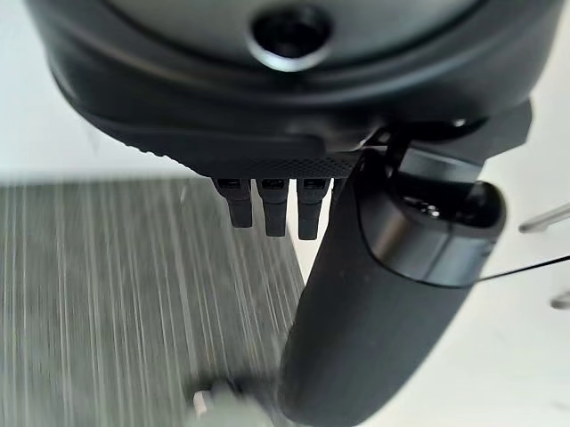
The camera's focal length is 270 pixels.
Query: Can you tell how far point (97, 132) is from the camera?
Result: About 0.467 m
Query: Estimate the camera's range to point (128, 74).
Result: About 0.046 m
Query: Note to self: check how much farther point (283, 409) is from the camera than point (548, 48).
Result: About 0.045 m
Query: depth check: point (380, 388) beyond point (244, 187)? Write 1 for yes and 0 for no.
Result: 0
Query: How far is point (128, 74) located from point (244, 187)?
Result: About 0.081 m
Query: how far apart point (548, 48) and point (380, 388)
Result: About 0.083 m
